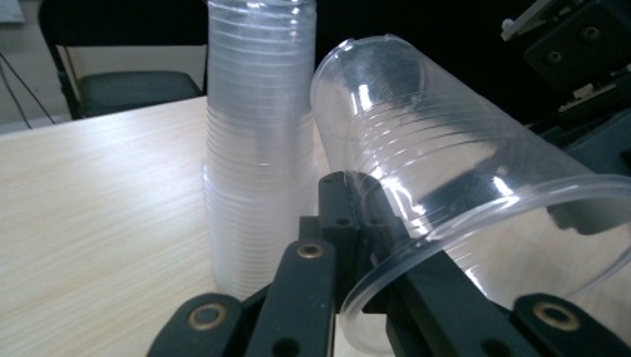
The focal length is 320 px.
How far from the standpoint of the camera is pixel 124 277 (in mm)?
230

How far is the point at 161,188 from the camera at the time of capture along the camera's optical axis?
0.32m

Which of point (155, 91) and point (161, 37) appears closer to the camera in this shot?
point (161, 37)

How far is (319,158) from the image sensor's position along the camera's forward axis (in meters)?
0.40

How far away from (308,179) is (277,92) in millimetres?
59

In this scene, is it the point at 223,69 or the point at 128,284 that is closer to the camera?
the point at 223,69

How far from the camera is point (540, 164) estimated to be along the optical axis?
71 millimetres

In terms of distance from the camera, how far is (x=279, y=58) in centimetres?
14.7

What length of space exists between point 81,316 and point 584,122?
30.9 cm

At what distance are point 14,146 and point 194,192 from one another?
0.736ft

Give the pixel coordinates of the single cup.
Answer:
(445, 170)

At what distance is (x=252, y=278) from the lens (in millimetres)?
211

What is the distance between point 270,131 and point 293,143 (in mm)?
16

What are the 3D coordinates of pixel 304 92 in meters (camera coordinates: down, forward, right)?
(-0.044, 0.165, -0.006)

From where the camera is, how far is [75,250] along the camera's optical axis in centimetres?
24.4

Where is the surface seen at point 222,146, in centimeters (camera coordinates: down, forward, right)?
(-1.7, 16.5, -4.8)

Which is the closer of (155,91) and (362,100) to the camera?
(362,100)

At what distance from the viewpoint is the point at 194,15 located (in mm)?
961
